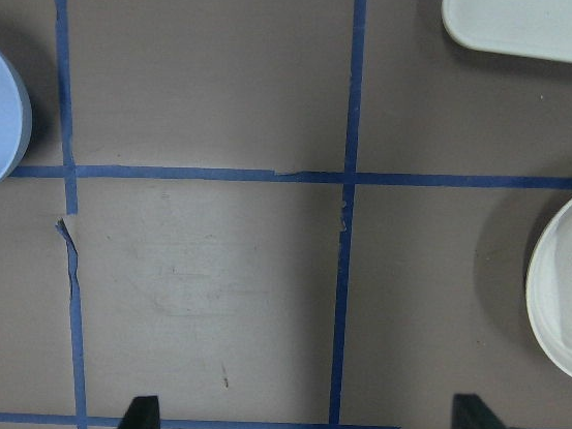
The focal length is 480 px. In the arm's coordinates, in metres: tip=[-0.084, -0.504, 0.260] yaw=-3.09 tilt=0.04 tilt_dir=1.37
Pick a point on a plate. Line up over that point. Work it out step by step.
Plate: at (552, 293)
Spot straight below the gripper: (283, 254)
Offset right in the picture: about 0.239 m
Offset up in the picture: about -0.037 m
Picture right, in the arm's axes = (cos(yaw), sin(yaw)) = (cos(-3.09), sin(-3.09)) = (-0.999, -0.052)
Picture up, in the arm's axes = (-sin(yaw), cos(yaw)) = (0.052, -0.999)
Move = offset right * picture right + offset up * picture up = 0.239 * (-0.999, -0.052) + (-0.037) * (0.052, -0.999) = (-0.241, 0.025) m
New position = tip + move = (-0.084, -0.504) + (-0.241, 0.025) = (-0.325, -0.479) m
Distance to move = sqrt((-0.241)^2 + 0.025^2) = 0.242 m
Lined up to begin with (within 0.02 m)? 0.242 >= 0.02, so no
